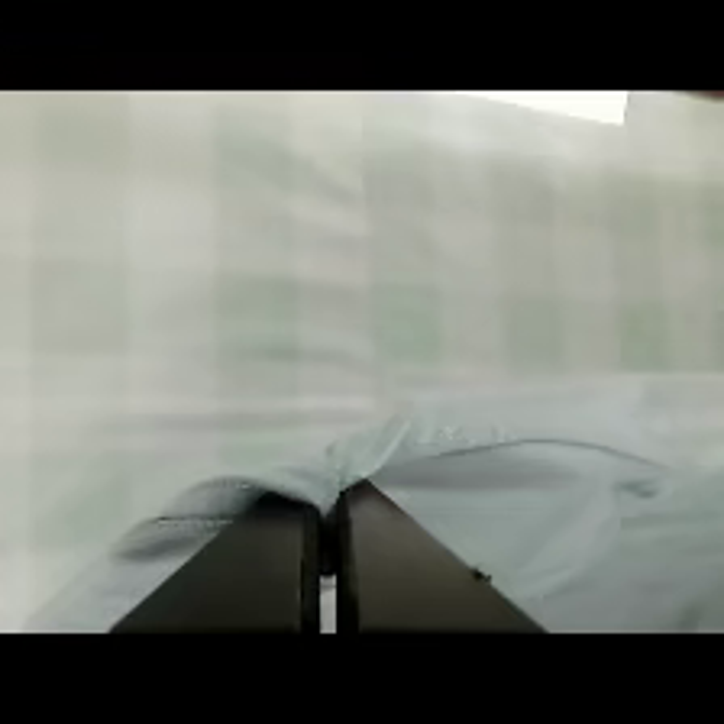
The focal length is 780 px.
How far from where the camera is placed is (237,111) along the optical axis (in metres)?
0.361

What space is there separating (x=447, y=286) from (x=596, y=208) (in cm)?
11.3

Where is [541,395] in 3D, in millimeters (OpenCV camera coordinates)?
(106, 11, 405)

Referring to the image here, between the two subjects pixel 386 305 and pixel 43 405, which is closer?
pixel 43 405

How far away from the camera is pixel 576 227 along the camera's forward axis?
432 millimetres

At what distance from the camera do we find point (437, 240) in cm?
39.4

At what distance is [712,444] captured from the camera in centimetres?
44.7

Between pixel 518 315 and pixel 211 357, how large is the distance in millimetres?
166

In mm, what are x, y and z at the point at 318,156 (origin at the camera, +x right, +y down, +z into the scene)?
(-9, -105, 375)

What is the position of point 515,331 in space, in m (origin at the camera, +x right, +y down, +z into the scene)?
(0.093, -0.023, 0.405)

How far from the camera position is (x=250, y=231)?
1.167 feet

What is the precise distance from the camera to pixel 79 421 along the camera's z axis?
31.4cm

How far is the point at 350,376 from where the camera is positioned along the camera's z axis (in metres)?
0.365

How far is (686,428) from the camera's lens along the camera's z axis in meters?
0.442

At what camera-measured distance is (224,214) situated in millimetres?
352

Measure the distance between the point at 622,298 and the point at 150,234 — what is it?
0.859 ft

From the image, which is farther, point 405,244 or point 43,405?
point 405,244

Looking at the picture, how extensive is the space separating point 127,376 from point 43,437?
0.135ft

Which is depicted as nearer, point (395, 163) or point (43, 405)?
point (43, 405)

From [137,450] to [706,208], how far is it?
14.50 inches

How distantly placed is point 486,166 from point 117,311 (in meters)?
0.210
